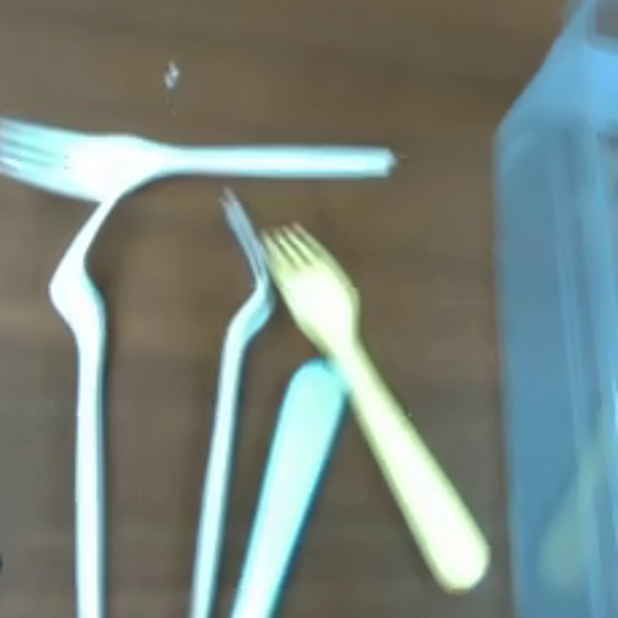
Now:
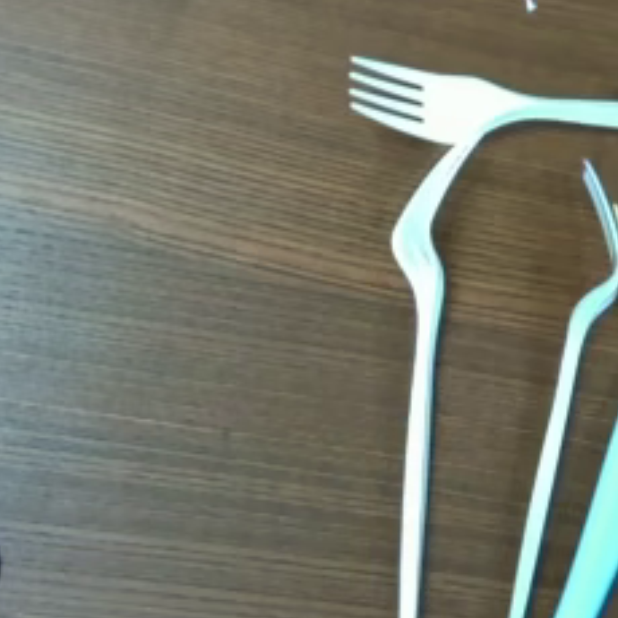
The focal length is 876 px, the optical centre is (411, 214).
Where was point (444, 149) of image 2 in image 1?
[95, 204]
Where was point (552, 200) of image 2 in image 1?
[206, 241]
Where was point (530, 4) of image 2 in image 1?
[174, 71]
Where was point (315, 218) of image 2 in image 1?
out of view
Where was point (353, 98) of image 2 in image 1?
[8, 164]
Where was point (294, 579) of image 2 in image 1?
out of view
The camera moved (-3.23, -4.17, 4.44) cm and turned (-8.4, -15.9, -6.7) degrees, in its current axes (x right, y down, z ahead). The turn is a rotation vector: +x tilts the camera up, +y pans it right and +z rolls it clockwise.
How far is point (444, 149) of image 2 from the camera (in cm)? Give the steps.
Match in image 1: (95, 204)
Lens distortion: small
Corrected for the turn = (95, 204) rotated by (8.4, 15.9, 6.7) degrees = (358, 57)
Disparity in y = 57 − 149 = -92 px
Pixels from centre = 57 − 214 = -157 px
Depth = (focal length × move down − pixels from centre × move ahead) ÷ disparity = (876 × (-4.17) − (-157) × 4.44) ÷ (-92) = (-3652.92 − (-697.08)) ÷ (-92) = -2955.84 ÷ (-92) = 32.1 cm
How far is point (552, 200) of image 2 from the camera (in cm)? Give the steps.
Match in image 1: (206, 241)
Lens distortion: small
Corrected for the turn = (206, 241) rotated by (8.4, 15.9, 6.7) degrees = (458, 103)
Disparity in y = 103 − 200 = -97 px
Pixels from centre = 103 − 214 = -111 px
Depth = (focal length × move down − pixels from centre × move ahead) ÷ disparity = (876 × (-4.17) − (-111) × 4.44) ÷ (-97) = (-3652.92 − (-492.84)) ÷ (-97) = -3160.08 ÷ (-97) = 32.6 cm
